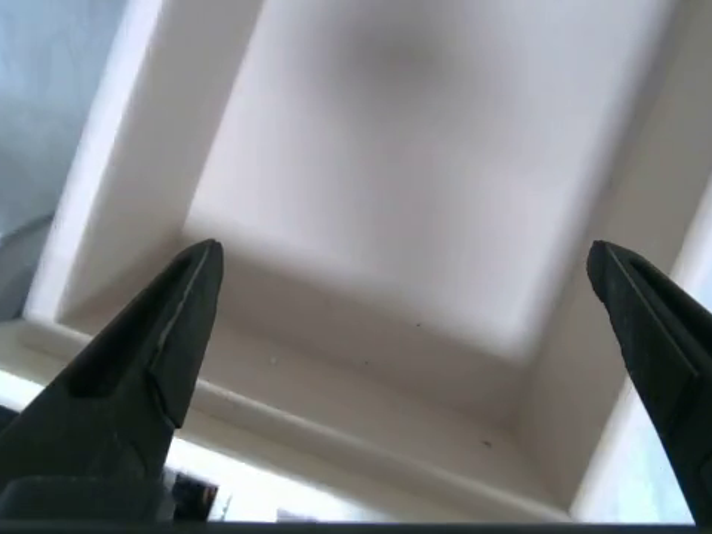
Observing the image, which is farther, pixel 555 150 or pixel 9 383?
pixel 555 150

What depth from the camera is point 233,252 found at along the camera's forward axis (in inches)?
16.48

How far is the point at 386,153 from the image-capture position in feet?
1.363

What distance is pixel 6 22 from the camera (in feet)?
2.501

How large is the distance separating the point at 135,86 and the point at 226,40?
10.4 centimetres

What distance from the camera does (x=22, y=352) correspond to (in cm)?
25.8

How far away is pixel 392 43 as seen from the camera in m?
0.400

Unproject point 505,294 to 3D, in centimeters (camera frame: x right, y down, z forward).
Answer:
(12.8, 2.4, 41.3)

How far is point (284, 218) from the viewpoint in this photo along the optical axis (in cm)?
42.0

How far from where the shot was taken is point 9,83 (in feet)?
2.531

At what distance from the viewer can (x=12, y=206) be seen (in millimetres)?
785

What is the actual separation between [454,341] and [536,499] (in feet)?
0.509

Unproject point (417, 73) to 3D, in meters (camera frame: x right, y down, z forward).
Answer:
(0.051, -0.162, 0.402)

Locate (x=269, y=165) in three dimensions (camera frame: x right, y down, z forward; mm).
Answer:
(-74, -87, 418)

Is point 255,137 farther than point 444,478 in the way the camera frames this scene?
Yes

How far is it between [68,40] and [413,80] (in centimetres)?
63.5

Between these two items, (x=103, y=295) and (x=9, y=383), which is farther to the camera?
(x=103, y=295)

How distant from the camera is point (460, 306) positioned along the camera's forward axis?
1.372ft

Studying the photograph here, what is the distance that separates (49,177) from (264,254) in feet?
1.822

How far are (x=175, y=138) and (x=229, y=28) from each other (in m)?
0.094

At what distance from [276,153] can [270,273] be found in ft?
0.338
